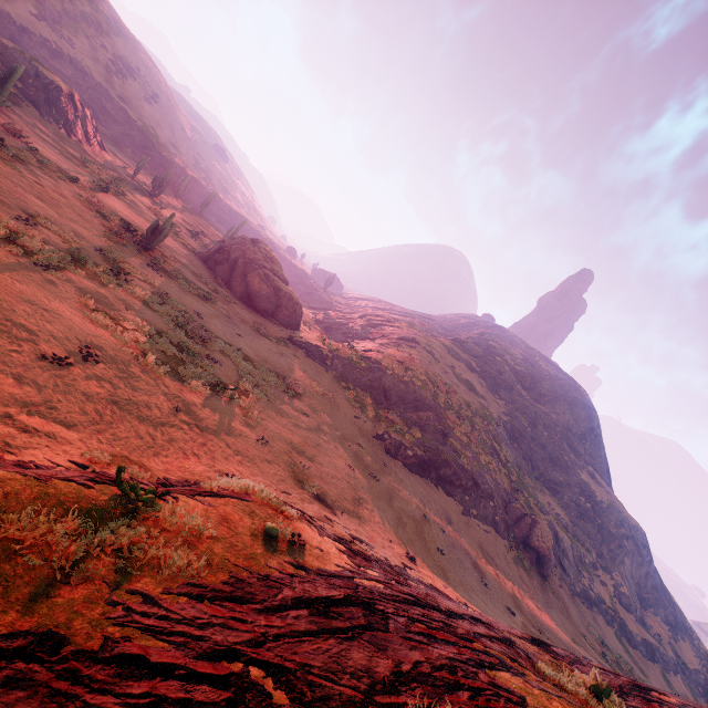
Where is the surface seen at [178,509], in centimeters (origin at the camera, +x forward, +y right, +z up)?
(497, -246, -218)

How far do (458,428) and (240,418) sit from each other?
24.0 m

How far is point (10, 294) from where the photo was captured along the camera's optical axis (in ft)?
33.4

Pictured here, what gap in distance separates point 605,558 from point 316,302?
54682 mm

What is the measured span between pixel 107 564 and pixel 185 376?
35.1 feet

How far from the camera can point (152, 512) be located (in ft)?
15.4

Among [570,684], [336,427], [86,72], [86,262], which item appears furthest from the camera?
[86,72]

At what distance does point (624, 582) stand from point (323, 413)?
42.8m

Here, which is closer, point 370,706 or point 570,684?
point 370,706

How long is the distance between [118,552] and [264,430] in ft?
36.0

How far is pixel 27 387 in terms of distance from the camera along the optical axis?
26.6ft

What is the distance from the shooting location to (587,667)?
6.99 metres

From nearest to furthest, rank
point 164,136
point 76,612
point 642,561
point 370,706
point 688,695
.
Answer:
point 370,706 → point 76,612 → point 688,695 → point 642,561 → point 164,136

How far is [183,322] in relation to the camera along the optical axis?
694 inches

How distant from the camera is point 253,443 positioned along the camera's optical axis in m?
13.5

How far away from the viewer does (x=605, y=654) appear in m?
24.4

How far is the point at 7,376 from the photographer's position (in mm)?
7980

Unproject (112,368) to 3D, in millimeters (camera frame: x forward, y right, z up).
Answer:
(10883, -7431, -459)

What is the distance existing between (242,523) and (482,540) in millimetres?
24664

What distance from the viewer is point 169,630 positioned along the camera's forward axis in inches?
130

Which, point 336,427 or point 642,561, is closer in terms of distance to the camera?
point 336,427

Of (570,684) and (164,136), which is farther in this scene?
(164,136)

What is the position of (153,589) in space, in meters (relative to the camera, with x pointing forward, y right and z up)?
(3.83, -2.17, -2.55)
